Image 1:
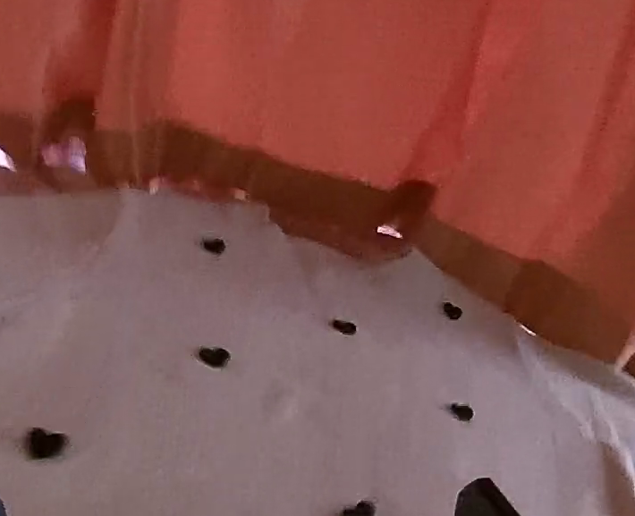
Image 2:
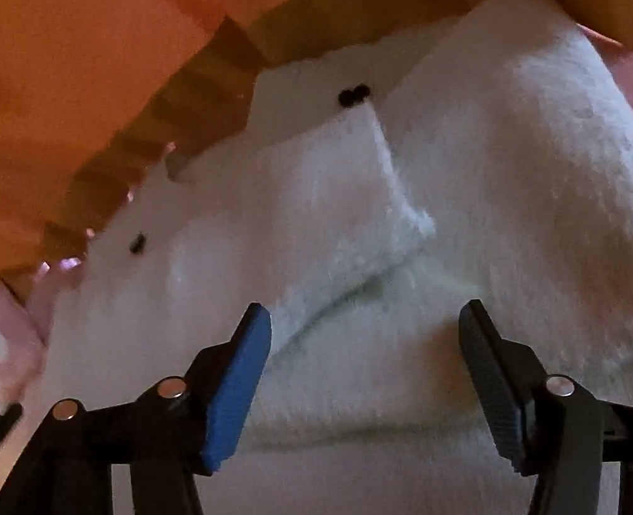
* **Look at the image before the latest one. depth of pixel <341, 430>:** 316mm
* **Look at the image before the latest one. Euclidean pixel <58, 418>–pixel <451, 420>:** 257mm
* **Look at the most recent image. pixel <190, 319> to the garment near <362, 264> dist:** 130mm
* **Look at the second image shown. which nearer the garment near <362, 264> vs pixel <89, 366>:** the garment near <362, 264>
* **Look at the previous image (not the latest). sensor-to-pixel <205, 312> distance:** 369mm
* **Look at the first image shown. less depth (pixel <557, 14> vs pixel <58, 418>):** pixel <58, 418>
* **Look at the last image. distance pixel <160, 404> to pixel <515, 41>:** 193mm
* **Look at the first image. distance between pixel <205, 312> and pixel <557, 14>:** 384mm
